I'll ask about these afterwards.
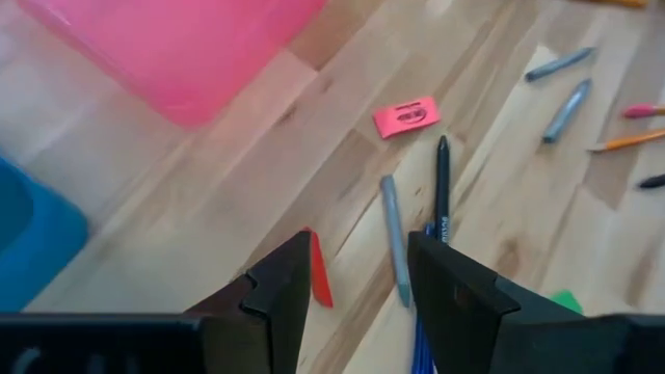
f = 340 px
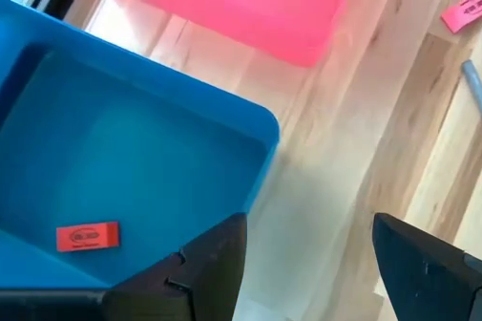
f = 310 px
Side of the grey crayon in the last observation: right.
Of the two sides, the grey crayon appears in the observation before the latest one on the right.
